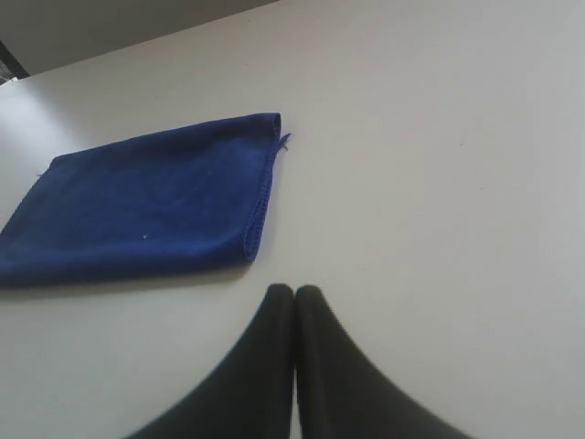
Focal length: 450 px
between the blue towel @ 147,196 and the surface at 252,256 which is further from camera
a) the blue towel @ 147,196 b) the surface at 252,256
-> a)
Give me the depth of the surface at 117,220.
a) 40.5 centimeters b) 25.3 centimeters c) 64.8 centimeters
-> a)
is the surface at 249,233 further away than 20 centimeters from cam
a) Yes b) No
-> a)
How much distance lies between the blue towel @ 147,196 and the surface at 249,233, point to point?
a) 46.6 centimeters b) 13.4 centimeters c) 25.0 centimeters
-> b)
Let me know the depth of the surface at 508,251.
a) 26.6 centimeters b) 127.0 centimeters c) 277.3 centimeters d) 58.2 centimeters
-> a)
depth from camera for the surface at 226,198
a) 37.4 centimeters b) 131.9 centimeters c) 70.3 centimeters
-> a)
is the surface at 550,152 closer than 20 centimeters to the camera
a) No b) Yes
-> a)
